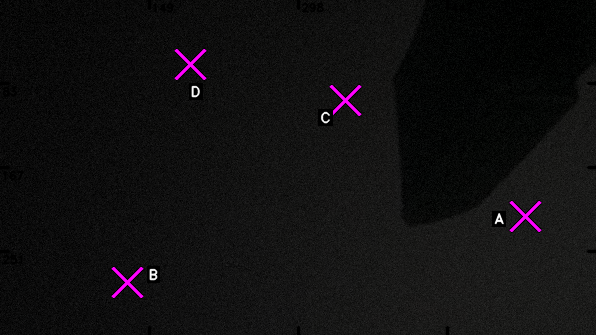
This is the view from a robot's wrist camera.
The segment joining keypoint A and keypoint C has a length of 0.08 metres.
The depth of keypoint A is 0.21 metres.
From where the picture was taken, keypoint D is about 0.17 metres away.
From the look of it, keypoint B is 0.23 metres from the camera.
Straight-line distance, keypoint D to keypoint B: 0.09 metres.
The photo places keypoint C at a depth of 0.18 metres.
